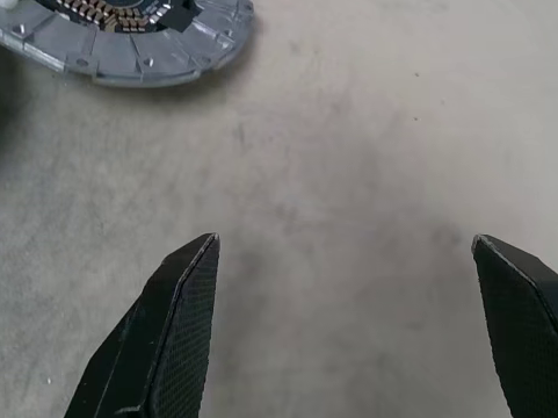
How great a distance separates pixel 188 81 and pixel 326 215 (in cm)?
6.5

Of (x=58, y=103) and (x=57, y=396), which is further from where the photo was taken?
(x=58, y=103)

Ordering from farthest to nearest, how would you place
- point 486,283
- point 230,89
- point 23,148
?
point 230,89
point 23,148
point 486,283

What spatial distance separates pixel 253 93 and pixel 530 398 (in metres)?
0.121

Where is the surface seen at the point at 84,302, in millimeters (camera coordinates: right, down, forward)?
(-49, 24, 119)

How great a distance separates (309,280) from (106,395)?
0.081 m

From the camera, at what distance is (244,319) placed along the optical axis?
0.425 ft

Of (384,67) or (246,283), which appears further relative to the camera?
(384,67)

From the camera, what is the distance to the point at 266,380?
125 millimetres

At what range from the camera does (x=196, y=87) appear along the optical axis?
0.154m

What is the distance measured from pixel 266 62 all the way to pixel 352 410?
0.118 m

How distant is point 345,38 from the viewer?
180 millimetres

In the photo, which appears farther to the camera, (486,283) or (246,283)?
(246,283)

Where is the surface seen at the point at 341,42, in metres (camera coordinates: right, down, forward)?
(0.025, -0.067, 0.179)

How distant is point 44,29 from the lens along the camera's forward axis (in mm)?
122

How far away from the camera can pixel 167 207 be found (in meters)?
0.135

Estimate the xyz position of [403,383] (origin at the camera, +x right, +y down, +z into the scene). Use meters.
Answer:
(0.035, 0.049, 0.130)

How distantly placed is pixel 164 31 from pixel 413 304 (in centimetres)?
11.6

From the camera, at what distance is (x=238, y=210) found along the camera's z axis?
0.464 feet

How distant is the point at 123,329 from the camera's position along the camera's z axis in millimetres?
74

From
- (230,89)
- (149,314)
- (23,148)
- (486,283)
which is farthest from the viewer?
(230,89)

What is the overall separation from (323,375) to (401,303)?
3.3 centimetres

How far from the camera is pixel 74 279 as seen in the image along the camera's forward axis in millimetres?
120
